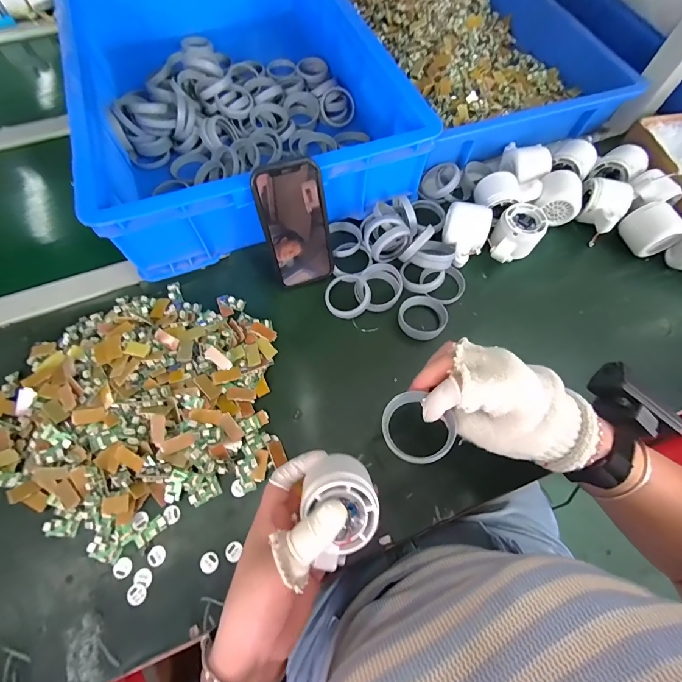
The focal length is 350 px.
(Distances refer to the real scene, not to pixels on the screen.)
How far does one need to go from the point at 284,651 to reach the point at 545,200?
0.581 metres

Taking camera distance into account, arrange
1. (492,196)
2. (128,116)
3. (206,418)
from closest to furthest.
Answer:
(206,418) → (492,196) → (128,116)

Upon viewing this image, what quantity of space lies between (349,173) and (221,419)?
1.080 ft

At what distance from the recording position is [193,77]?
585 mm

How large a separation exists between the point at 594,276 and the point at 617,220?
77mm

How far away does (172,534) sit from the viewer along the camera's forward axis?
0.353 m

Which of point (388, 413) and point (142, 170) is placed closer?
point (388, 413)

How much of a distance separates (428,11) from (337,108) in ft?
0.858

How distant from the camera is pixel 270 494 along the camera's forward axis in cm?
29.5

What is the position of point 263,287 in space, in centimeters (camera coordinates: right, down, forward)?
(-10.2, -7.1, 46.1)

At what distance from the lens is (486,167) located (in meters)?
0.544

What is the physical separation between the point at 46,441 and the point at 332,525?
13.00 inches

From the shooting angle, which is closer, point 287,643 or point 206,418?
point 287,643

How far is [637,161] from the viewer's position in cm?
50.6

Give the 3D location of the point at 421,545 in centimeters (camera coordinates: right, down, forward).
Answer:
(10.0, 25.3, 43.0)

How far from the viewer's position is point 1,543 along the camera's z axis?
0.354 metres

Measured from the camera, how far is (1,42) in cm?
78.7

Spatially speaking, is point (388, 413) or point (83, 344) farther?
point (83, 344)

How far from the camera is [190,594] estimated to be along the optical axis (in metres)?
0.330

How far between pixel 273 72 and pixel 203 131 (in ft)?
0.847

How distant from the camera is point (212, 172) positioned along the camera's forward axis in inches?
20.90

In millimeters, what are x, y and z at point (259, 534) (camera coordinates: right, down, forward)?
(-63, 150, 268)

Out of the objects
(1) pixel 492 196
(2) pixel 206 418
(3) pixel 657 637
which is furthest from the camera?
(1) pixel 492 196
